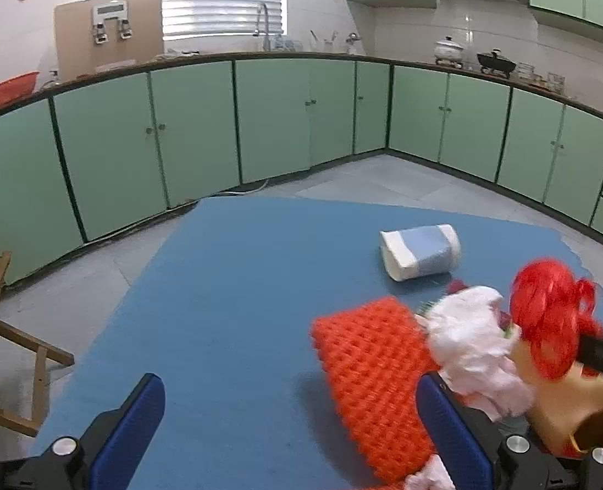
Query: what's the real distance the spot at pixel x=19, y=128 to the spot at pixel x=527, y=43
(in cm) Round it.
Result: Just about 299cm.
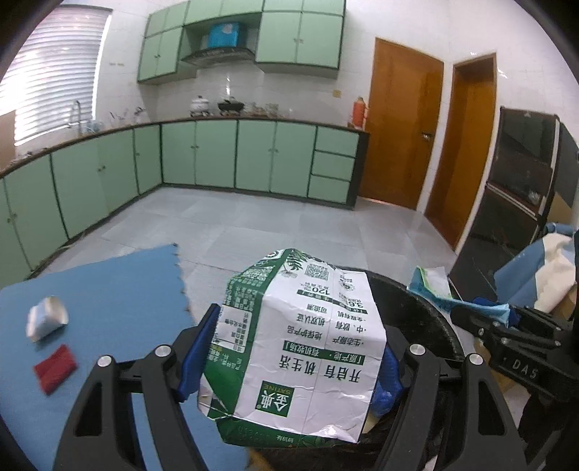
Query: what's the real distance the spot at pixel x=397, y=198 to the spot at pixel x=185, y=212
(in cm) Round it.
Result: Just about 225cm.
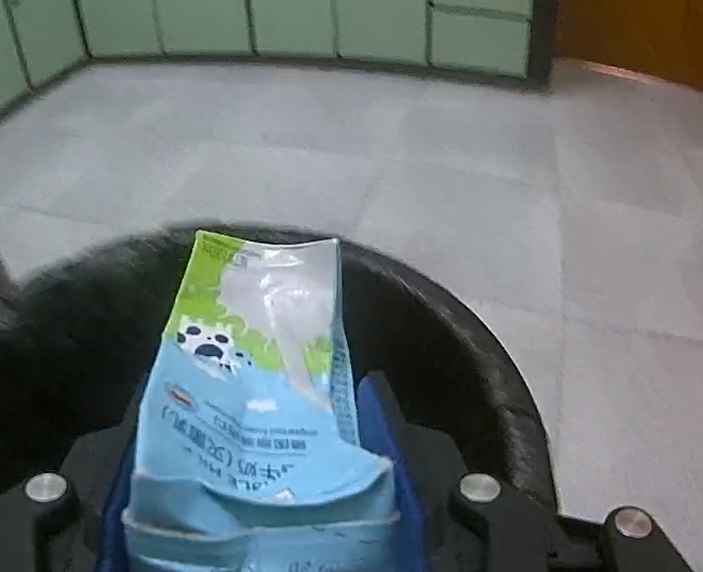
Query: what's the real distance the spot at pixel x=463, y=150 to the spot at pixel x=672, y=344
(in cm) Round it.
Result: Just about 80cm.
